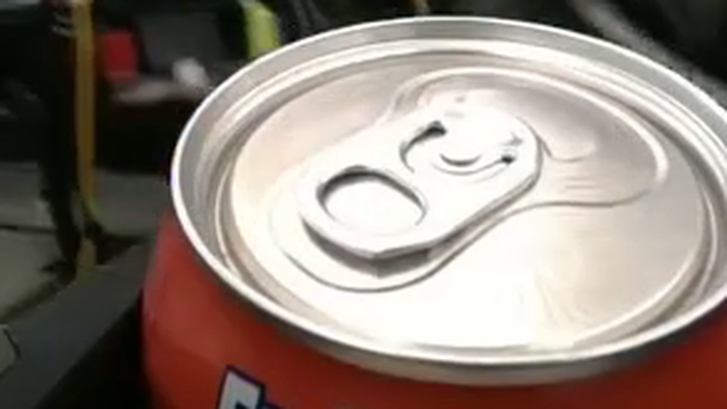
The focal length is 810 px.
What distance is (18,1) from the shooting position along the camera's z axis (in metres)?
2.186

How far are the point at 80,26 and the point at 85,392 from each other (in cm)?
228.6

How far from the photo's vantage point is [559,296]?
71 millimetres

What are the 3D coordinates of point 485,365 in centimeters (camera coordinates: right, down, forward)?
(1.0, 1.3, 6.5)

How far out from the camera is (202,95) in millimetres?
2188

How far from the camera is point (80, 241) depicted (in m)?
2.849

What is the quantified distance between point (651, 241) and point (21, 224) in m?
3.853

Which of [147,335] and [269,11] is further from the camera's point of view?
[269,11]

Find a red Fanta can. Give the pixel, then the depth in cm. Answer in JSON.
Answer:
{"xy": [465, 288], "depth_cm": 7.2}

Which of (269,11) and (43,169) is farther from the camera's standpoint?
(43,169)

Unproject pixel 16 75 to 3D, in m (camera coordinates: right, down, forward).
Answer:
(-1.011, -0.375, 2.279)

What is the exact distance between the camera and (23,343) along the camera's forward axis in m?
0.072

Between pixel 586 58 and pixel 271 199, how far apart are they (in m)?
0.041

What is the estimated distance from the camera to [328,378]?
6.8 cm

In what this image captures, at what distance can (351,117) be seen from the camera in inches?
3.46

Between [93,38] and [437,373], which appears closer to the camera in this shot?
[437,373]

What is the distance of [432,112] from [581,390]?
34mm

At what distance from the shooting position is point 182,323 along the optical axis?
0.248 feet
